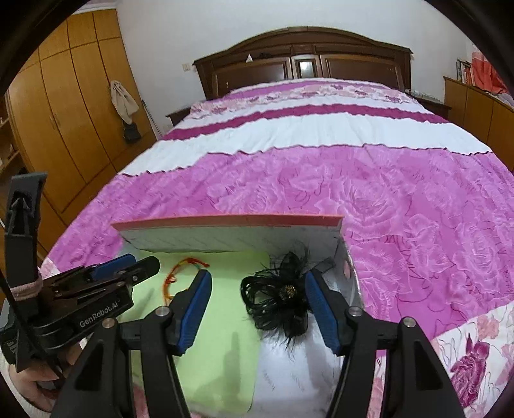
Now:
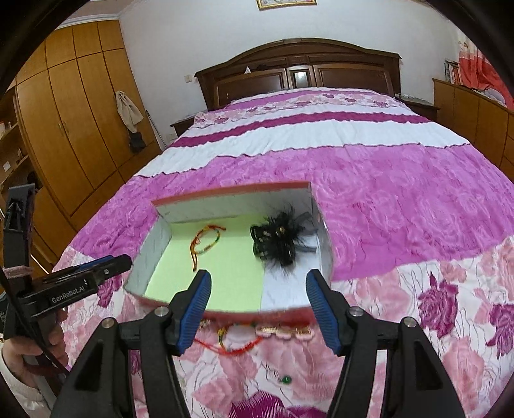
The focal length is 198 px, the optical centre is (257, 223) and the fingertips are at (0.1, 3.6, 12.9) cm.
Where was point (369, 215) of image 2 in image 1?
[410, 257]
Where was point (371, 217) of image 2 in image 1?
[412, 259]
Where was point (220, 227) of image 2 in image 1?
[202, 262]
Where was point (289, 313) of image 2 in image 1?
out of view
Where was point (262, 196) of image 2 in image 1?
[262, 232]
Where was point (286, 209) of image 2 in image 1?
[296, 250]
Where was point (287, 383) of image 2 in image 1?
out of view
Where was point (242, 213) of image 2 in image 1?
[233, 248]
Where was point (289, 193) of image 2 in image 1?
[303, 231]
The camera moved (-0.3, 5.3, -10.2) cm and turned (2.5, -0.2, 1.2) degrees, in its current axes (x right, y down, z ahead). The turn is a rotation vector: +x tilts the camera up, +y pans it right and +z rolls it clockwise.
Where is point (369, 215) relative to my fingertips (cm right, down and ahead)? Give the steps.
In image 1: (410, 257)
Lens distortion: too large to triangulate
Estimated depth: about 27.1 cm
Right of the camera: about 17.4 cm
Down from the camera: about -1.2 cm
Offset = (right, down, depth) - fingertips = (17.4, -1.2, 27.1) - (0.1, 3.6, 12.9) = (17.3, -4.8, 14.2) cm
Between the fingers? no
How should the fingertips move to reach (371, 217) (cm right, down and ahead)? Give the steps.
In image 1: (412, 259)
Lens distortion: too large to triangulate
Estimated depth: about 26.9 cm
Right of the camera: about 17.6 cm
Down from the camera: about -1.0 cm
Offset = (right, down, depth) - fingertips = (17.6, -1.0, 26.9) - (0.1, 3.6, 12.9) = (17.5, -4.6, 14.0) cm
Between the fingers? no
